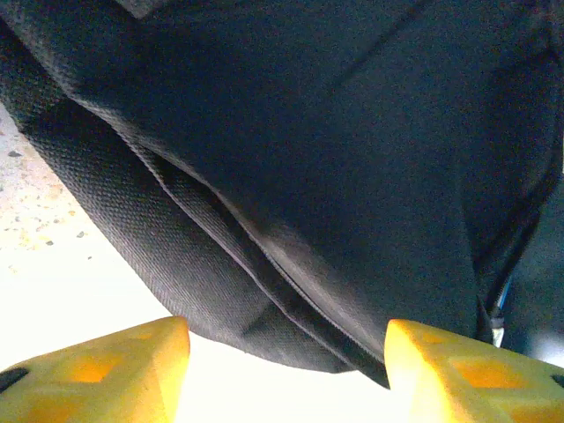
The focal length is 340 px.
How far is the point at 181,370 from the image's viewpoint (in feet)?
0.294

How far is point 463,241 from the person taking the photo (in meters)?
0.174

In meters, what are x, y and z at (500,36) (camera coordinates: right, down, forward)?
(0.132, -0.105, 0.205)

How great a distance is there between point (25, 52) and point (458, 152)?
19.6cm

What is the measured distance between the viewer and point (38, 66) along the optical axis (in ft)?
0.272

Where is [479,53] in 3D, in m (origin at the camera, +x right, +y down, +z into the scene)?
(0.116, -0.093, 0.199)

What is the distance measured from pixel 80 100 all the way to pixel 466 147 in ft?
0.638

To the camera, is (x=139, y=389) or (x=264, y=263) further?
(x=264, y=263)

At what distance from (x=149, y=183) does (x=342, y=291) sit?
0.073m

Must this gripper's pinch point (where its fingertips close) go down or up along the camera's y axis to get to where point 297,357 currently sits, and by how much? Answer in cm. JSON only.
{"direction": "down", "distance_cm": 2.6}

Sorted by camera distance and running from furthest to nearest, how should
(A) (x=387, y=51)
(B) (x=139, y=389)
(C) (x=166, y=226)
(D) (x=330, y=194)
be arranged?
(A) (x=387, y=51) > (D) (x=330, y=194) > (C) (x=166, y=226) > (B) (x=139, y=389)

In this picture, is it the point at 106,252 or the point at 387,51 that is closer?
the point at 106,252

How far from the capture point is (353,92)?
14.3 centimetres

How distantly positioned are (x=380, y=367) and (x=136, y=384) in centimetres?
10.8

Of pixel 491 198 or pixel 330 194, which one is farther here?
pixel 491 198

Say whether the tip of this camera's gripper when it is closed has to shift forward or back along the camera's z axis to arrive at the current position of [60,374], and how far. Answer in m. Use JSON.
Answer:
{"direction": "back", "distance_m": 0.029}

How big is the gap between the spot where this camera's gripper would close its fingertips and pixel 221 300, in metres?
0.036

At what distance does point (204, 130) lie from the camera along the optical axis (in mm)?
102

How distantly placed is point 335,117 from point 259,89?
1.40 inches

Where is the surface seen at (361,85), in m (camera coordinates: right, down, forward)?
(0.034, -0.053, 0.146)

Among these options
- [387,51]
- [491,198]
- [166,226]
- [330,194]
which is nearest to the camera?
[166,226]

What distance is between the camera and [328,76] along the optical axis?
0.438ft

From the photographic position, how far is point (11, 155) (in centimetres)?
9.2

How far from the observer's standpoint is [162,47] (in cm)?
9.7

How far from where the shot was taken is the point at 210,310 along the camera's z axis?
0.121 meters

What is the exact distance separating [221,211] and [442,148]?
0.135 metres

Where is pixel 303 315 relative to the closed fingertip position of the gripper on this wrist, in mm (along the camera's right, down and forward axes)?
(7, 5, 34)
